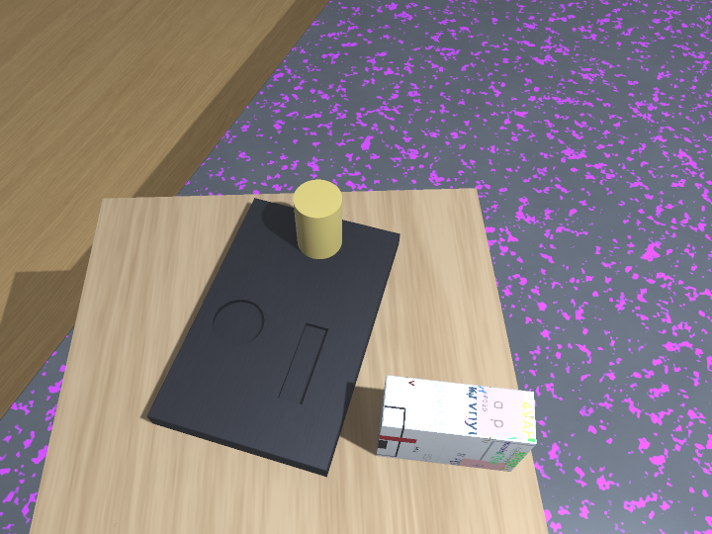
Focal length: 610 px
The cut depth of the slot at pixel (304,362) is 4 mm.
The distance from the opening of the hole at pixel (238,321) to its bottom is 4 mm.
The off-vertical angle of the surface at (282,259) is 90 deg.
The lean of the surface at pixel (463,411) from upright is 90 deg.
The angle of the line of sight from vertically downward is 33 deg.
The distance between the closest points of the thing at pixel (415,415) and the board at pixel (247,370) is 23 mm.
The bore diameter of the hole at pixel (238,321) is 40 mm.
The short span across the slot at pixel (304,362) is 18 mm.
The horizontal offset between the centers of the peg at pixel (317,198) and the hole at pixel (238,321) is 98 mm.
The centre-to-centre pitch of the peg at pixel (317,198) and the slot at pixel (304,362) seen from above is 111 mm.
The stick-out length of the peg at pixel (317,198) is 56 mm.
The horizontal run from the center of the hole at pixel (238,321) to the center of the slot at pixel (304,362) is 61 mm.
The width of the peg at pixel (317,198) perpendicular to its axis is 38 mm.
